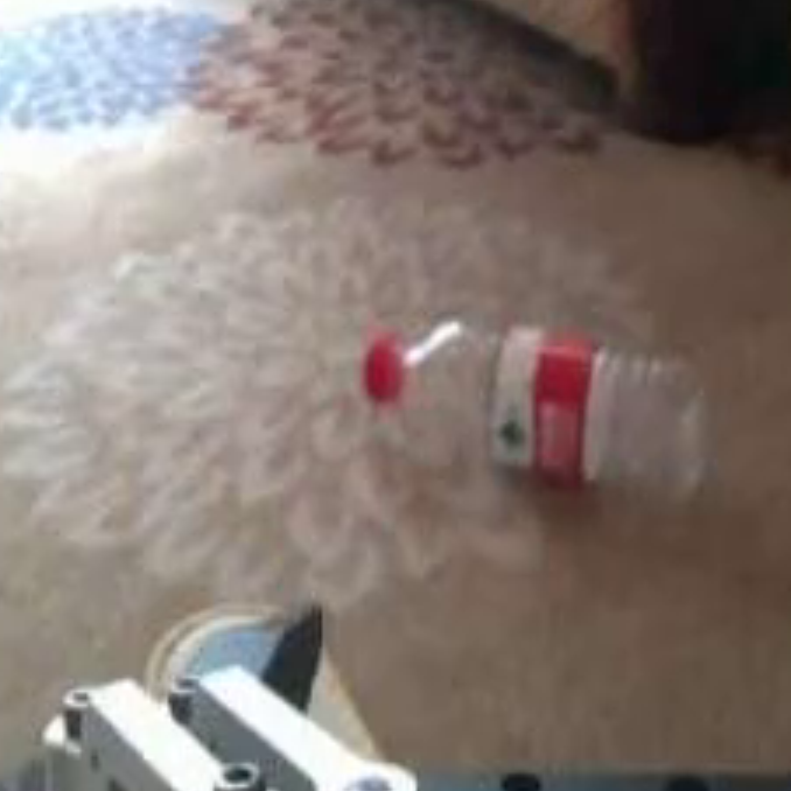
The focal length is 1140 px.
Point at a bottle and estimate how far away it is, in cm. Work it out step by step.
Pixel: (572, 414)
Edges: (365, 360), (704, 445)
Apparent size = √((704 - 365)² + (445 - 360)²) = 349 px
Actual size ≈ 21.4 cm
Distance from the camera = focal length × actual size / apparent size = 1140 × 21.4 / 349 = 69.9 cm
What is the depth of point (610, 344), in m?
0.822
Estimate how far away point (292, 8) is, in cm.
145.0
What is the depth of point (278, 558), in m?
0.638
